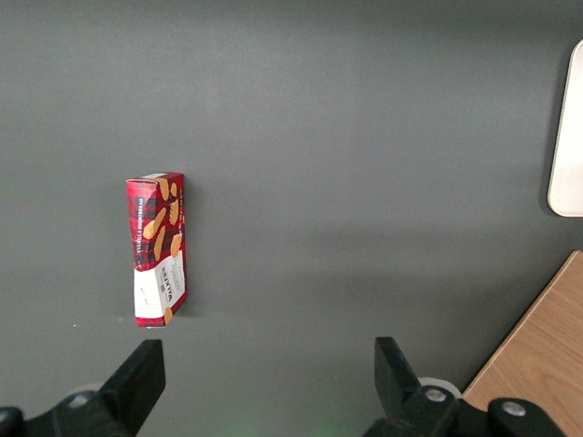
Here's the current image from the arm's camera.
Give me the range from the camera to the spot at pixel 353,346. Looking through the camera, the spot at pixel 353,346 is about 60.2cm away.
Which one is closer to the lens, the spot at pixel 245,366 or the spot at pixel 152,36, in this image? Of the spot at pixel 245,366 and the spot at pixel 152,36, the camera is closer to the spot at pixel 152,36.
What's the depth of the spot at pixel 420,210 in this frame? The camera sees the spot at pixel 420,210 at a depth of 54.8cm.
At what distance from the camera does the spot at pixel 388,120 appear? From the lens, the spot at pixel 388,120 is about 51.8cm away.
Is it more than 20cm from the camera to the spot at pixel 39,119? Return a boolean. true
